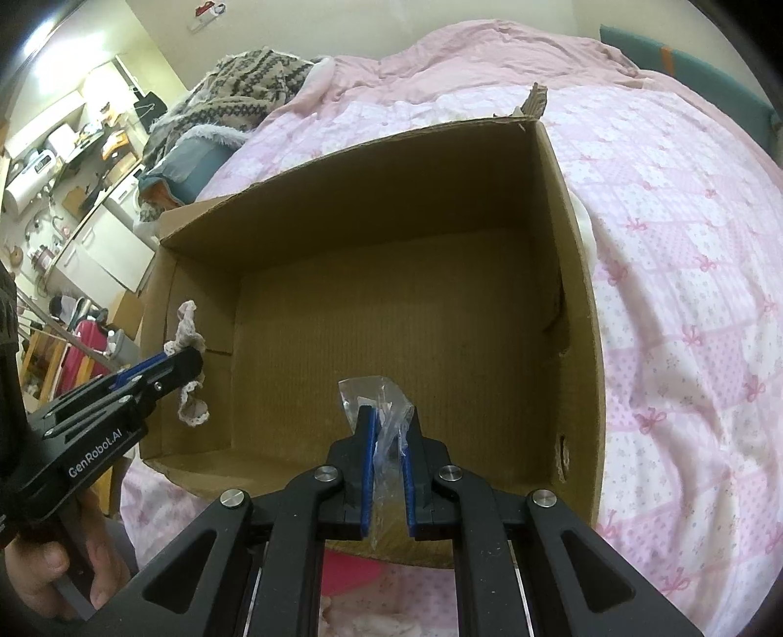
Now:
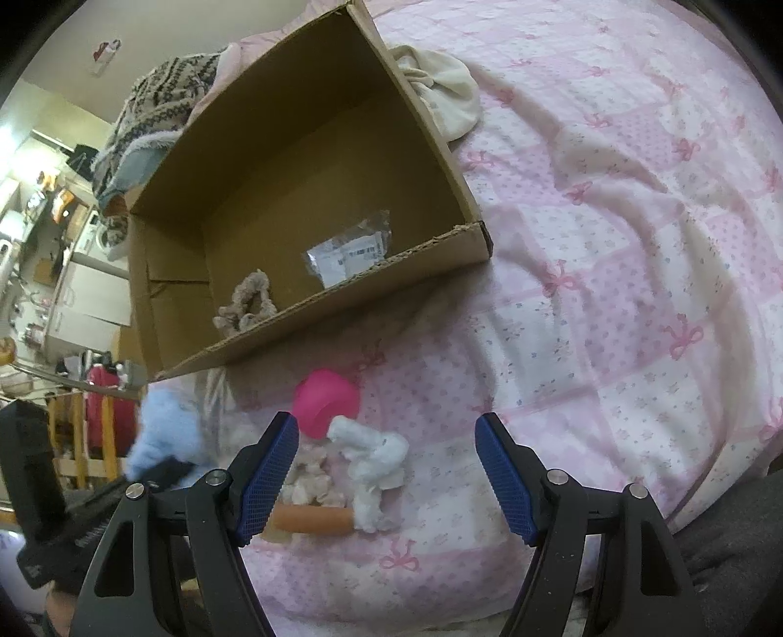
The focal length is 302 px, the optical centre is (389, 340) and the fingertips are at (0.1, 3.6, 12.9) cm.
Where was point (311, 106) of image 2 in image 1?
[425, 215]
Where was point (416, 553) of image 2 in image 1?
out of view
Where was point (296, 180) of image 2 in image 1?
[374, 292]
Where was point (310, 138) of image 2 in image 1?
[405, 246]
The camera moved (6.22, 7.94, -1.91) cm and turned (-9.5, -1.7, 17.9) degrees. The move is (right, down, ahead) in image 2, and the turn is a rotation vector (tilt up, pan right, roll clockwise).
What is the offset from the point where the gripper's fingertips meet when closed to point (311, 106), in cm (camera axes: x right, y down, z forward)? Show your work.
In image 1: (425, 215)
Lens distortion: too large to triangulate
Depth by eye ≈ 19.2 cm
Right of the camera ≈ -6.5 cm
Down from the camera ≈ -19.7 cm
From the fingertips = (right, down, depth) − fingertips = (-6.5, -19.7, 19.2) − (0.1, 3.6, 12.9) = (-6.6, -23.3, 6.3) cm
Is that point where the fingertips would close? no
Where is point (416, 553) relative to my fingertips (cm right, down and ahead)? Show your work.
In image 1: out of view, so can't triangulate
Depth by eye ≈ 13.5 cm
Right of the camera ≈ 1.5 cm
Down from the camera ≈ 11.7 cm
From the fingertips = (right, down, depth) − fingertips = (1.5, 11.7, 13.5) − (0.1, 3.6, 12.9) = (1.4, 8.1, 0.6) cm
Is that point where the fingertips would close? no
